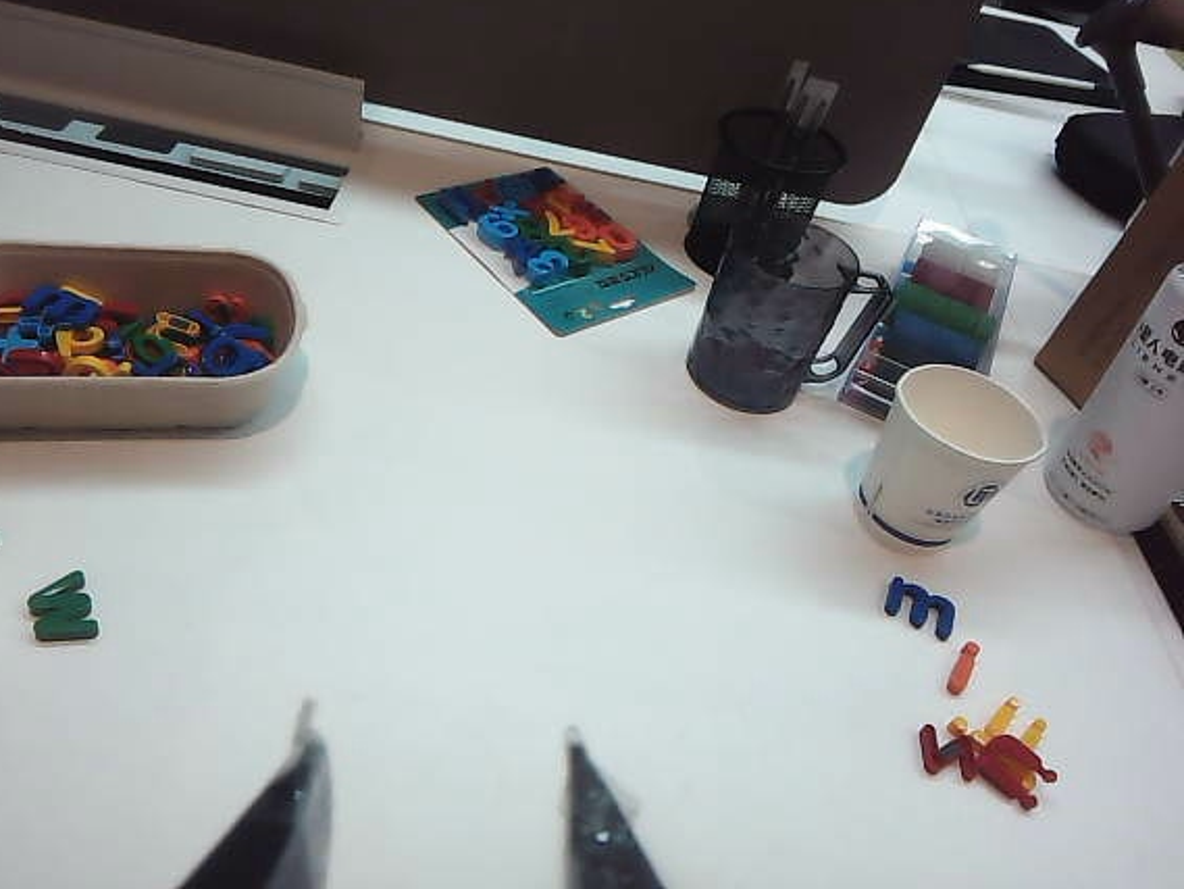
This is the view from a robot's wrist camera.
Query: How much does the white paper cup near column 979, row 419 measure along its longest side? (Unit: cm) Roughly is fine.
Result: 10cm
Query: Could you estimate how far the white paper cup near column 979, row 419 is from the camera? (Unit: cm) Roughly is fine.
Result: 51cm
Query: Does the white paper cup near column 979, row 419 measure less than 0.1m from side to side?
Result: yes
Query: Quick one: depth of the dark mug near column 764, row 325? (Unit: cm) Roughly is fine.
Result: 55cm
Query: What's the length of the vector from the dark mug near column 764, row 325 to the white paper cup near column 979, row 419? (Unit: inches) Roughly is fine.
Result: 5in
